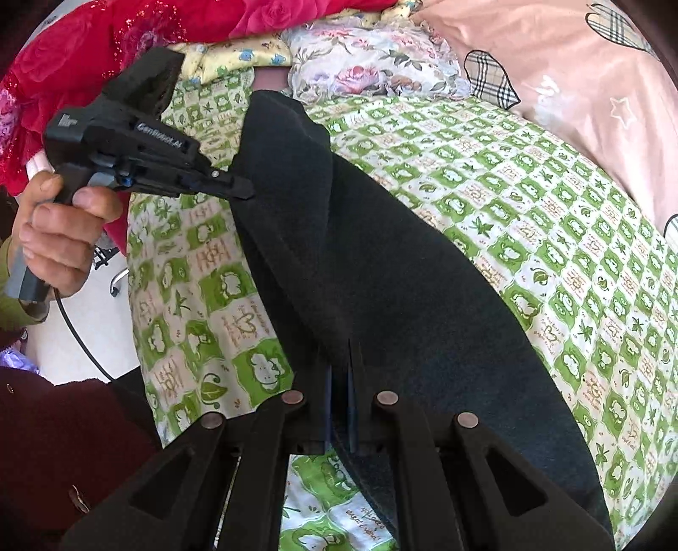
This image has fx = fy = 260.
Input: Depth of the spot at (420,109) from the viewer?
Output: ~40.0 cm
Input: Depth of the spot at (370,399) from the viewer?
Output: ~7.8 cm
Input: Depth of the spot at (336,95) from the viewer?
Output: ~44.5 cm
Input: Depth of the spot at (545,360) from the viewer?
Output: ~14.8 cm
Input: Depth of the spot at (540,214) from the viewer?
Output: ~24.7 cm
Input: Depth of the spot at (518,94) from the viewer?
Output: ~32.6 cm
